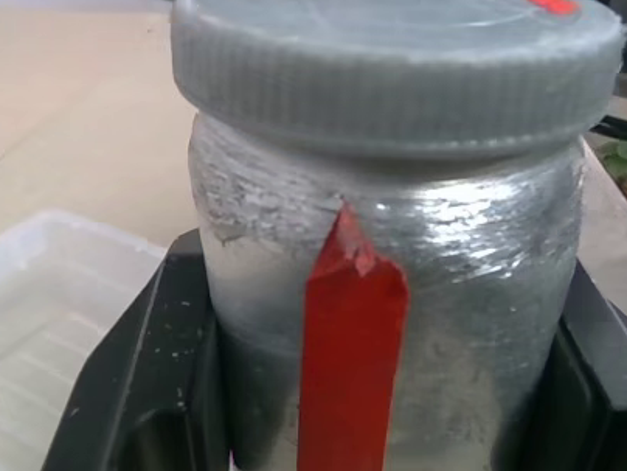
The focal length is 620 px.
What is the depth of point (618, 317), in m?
0.070
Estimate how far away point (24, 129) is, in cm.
45.4
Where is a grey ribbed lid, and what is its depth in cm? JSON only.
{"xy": [391, 61], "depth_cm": 5.2}
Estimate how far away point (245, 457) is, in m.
0.076
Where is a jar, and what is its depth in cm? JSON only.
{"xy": [426, 100], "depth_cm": 5.2}
